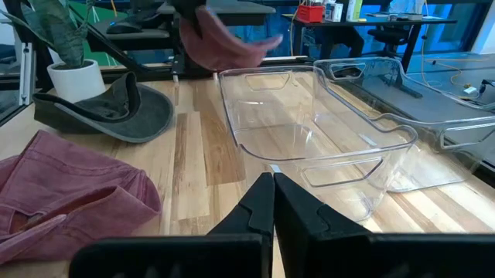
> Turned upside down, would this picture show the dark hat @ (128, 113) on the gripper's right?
yes
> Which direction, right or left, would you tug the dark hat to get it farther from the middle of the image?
left
